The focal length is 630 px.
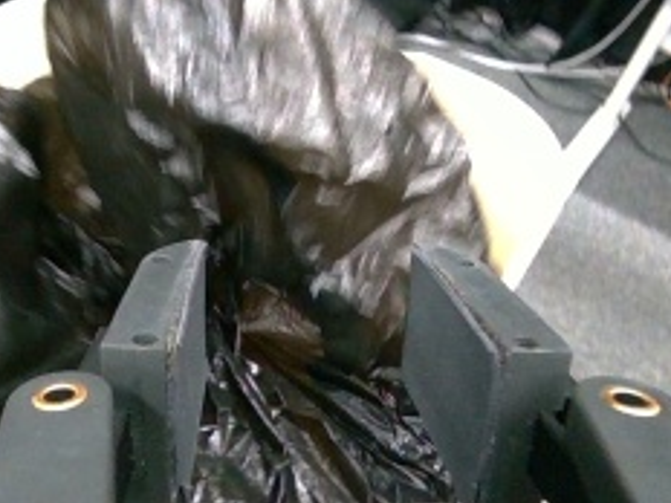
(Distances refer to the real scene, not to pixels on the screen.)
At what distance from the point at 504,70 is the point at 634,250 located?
0.680m

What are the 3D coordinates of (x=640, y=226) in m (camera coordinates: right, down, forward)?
(0.689, -0.056, 1.536)

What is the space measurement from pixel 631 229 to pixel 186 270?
159.2cm

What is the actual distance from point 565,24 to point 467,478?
6.808 ft

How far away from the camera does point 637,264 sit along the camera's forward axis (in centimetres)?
145.7

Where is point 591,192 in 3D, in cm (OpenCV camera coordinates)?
(60.4, -14.2, 159.3)

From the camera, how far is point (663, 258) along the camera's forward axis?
1481mm

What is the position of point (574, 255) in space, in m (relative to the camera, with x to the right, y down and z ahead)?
(0.513, 0.010, 1.447)

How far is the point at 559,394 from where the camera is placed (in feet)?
0.249

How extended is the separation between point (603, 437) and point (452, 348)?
25 millimetres

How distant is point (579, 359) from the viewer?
49.98 inches

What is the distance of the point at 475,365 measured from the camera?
3.15 inches

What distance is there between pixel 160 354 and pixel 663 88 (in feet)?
6.827

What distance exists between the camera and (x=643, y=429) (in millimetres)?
66

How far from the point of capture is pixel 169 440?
74mm

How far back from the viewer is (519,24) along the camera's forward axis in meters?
2.013

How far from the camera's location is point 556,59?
1886 millimetres
